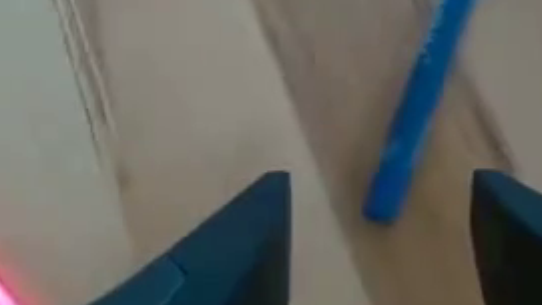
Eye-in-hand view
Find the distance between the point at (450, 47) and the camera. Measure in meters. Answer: 0.142
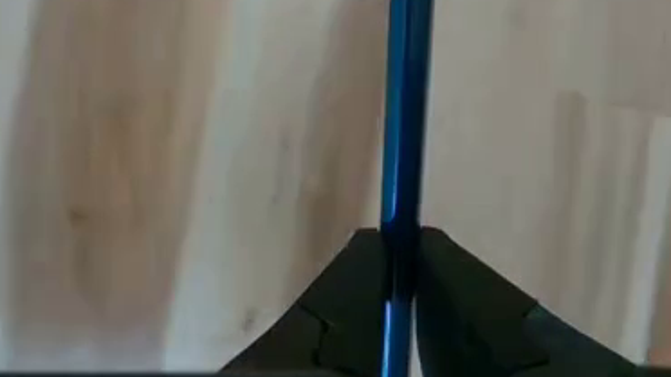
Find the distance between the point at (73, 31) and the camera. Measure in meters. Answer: 0.139
